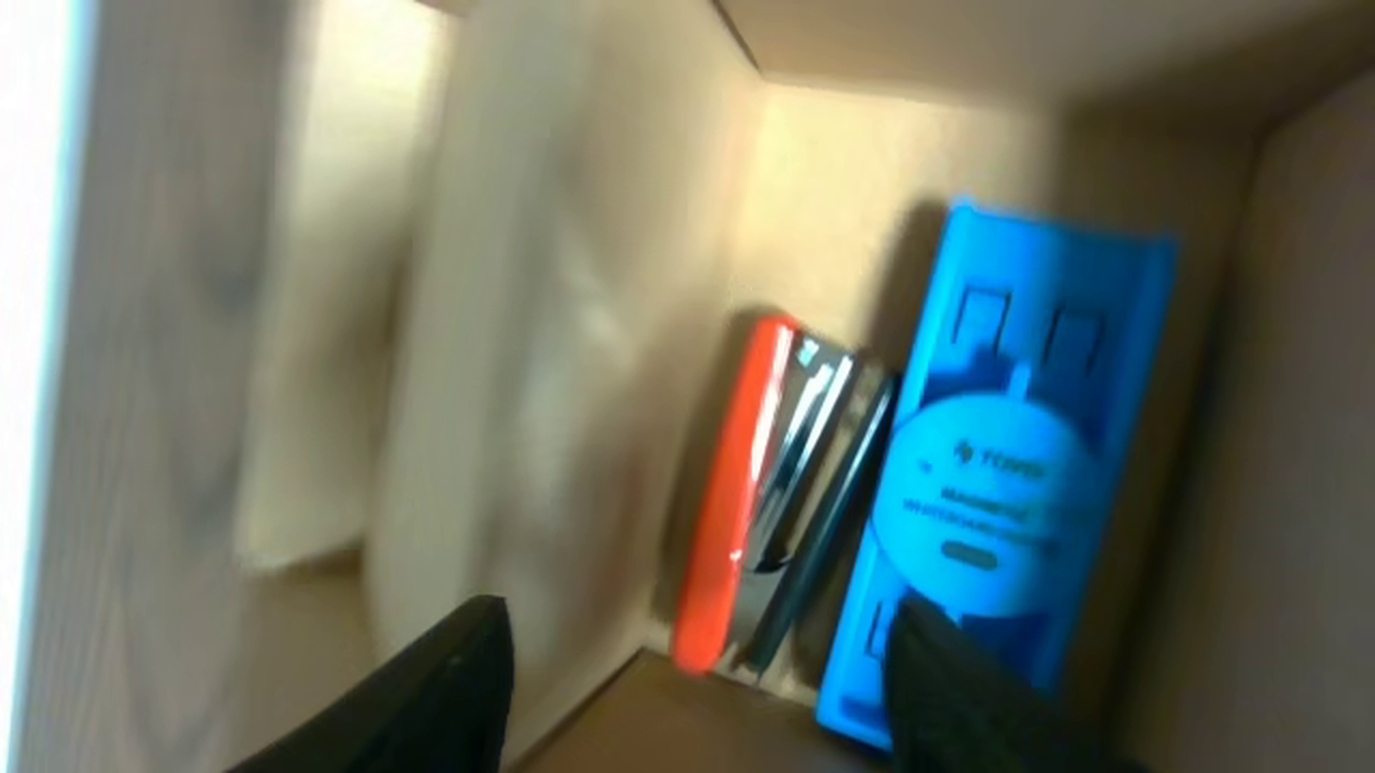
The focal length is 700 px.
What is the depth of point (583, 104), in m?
0.126
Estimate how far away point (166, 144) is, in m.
0.290
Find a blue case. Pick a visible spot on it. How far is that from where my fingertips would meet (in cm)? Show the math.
Where the fingertips would meet: pixel (687, 634), depth ≈ 9.5 cm
Blue case: pixel (1028, 366), depth ≈ 16.7 cm
Ahead = object depth − fingertip depth = 16.7 − 9.5 = 7.2 cm
Right of the fingertips ≈ 8.1 cm
Down from the fingertips ≈ -3.9 cm
Total distance = √(ahead² + right² + down²) = √(7.2² + 8.1² + (-3.9)²) = 11.5 cm
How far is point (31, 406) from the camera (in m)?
0.316
